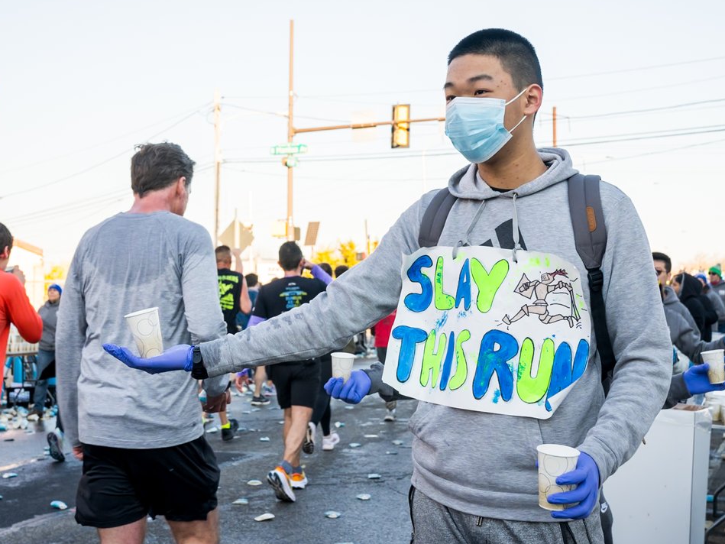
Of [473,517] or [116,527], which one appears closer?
[473,517]

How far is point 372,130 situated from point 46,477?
15.1 metres

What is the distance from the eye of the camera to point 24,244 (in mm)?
58156

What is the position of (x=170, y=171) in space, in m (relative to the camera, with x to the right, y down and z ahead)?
(-0.88, -0.46, 3.91)

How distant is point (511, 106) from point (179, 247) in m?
1.86

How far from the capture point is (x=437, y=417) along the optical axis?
90.0 inches

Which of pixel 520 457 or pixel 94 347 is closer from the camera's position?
pixel 520 457

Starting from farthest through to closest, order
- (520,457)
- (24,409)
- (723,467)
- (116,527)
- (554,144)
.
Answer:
(554,144), (24,409), (723,467), (116,527), (520,457)

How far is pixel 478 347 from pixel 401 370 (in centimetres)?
27

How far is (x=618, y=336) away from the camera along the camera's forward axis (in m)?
2.16

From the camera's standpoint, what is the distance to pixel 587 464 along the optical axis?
6.11 feet

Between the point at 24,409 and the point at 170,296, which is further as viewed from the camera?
the point at 24,409

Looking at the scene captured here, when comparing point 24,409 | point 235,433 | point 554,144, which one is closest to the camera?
point 235,433

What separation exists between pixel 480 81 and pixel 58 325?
7.98 feet

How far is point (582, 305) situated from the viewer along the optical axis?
7.18ft

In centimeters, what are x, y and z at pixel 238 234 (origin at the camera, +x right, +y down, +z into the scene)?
(-292, -87, 2007)

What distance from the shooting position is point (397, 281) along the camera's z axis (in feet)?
8.36

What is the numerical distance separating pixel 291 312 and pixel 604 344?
0.91m

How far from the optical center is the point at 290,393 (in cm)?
780

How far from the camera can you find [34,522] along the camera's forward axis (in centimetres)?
665

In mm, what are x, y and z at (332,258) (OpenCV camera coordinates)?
(-1728, -776, 49360)

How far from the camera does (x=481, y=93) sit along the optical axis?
2354 millimetres

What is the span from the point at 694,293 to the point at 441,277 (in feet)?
39.7
